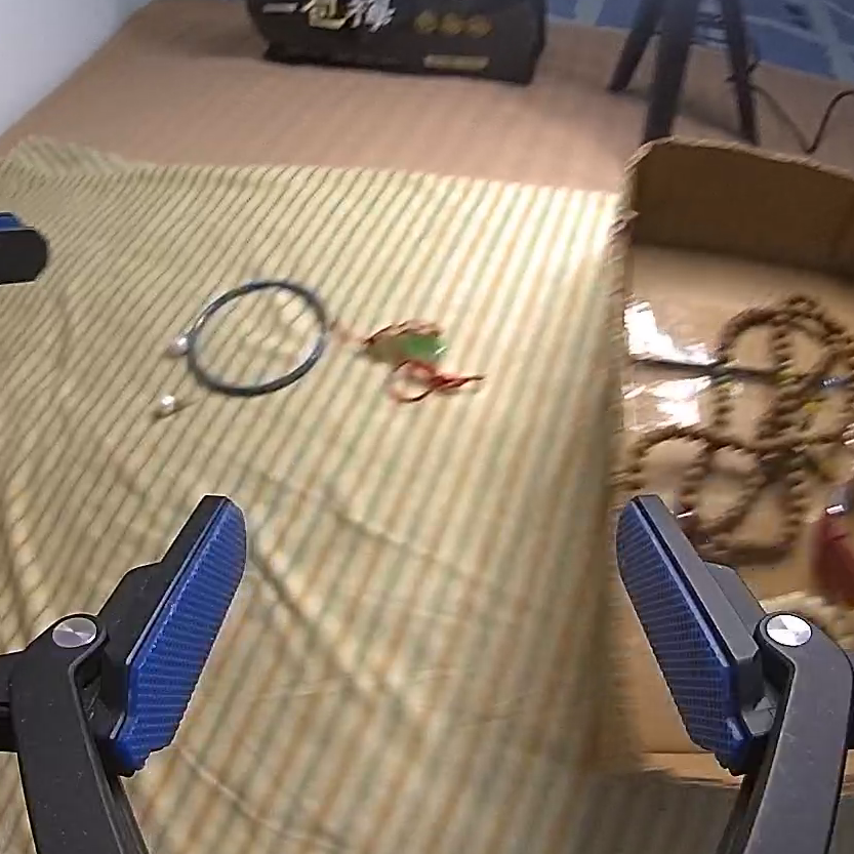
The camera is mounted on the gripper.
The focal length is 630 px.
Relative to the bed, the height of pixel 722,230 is 2 cm.
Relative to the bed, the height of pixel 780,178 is 6 cm.
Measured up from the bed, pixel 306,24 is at 4 cm.
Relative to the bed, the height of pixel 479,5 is 6 cm.
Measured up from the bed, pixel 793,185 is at 5 cm.
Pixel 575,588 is 0 cm above the bed.
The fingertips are 10 cm off the bed.
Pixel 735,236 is 2 cm above the bed.
